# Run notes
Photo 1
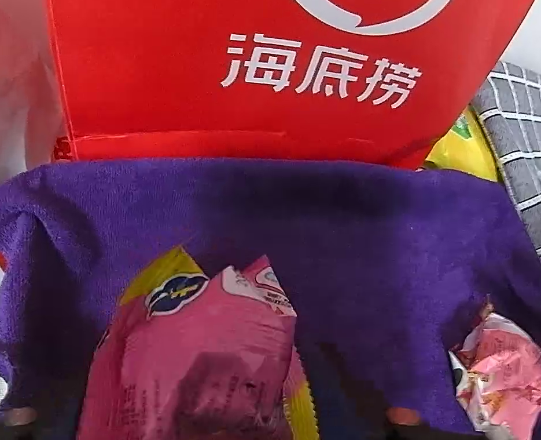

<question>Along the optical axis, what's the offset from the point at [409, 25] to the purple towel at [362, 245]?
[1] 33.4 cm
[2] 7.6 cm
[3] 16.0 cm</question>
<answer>[2]</answer>
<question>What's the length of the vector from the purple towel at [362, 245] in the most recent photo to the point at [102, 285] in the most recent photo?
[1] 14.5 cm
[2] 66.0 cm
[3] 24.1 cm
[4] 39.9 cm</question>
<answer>[1]</answer>
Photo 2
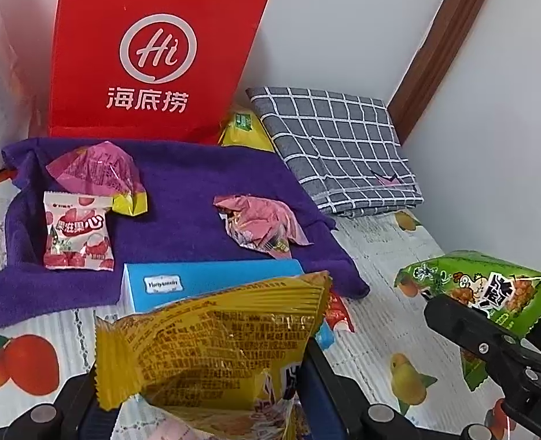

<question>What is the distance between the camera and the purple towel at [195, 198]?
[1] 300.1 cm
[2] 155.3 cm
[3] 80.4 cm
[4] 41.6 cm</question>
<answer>[4]</answer>
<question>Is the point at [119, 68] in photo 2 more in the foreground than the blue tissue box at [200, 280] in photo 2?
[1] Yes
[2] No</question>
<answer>[2]</answer>
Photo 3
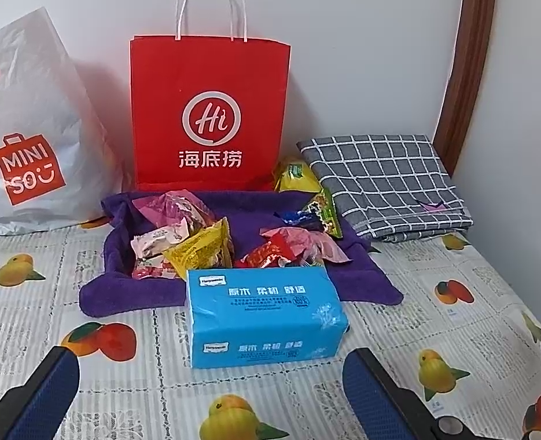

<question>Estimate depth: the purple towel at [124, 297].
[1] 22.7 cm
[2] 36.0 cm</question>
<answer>[2]</answer>
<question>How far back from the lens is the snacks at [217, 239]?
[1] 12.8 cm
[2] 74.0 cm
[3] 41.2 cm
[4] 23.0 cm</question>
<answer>[3]</answer>
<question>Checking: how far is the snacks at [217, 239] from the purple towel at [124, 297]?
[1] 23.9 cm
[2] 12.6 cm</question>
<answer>[2]</answer>
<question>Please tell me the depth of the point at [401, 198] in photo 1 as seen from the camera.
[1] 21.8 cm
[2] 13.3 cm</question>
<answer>[1]</answer>
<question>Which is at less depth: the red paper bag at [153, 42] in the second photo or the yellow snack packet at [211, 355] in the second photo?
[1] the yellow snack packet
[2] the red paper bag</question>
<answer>[1]</answer>
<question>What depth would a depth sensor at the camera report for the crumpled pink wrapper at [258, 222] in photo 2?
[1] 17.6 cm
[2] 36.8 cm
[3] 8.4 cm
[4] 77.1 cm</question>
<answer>[2]</answer>
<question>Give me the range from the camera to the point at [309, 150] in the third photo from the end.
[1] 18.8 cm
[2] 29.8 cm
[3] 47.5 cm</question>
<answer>[1]</answer>
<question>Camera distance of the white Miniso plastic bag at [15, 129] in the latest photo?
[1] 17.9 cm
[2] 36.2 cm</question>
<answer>[2]</answer>
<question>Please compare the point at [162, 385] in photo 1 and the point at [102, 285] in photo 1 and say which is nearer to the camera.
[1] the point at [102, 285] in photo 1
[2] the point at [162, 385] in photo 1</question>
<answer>[2]</answer>
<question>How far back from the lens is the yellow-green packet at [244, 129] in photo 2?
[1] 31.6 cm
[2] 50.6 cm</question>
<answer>[2]</answer>
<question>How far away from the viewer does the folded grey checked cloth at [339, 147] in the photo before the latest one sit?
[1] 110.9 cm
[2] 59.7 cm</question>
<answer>[2]</answer>
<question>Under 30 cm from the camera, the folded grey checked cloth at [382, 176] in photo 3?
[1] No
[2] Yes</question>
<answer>[1]</answer>
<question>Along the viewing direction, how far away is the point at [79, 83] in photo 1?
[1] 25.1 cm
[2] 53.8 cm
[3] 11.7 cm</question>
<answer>[3]</answer>
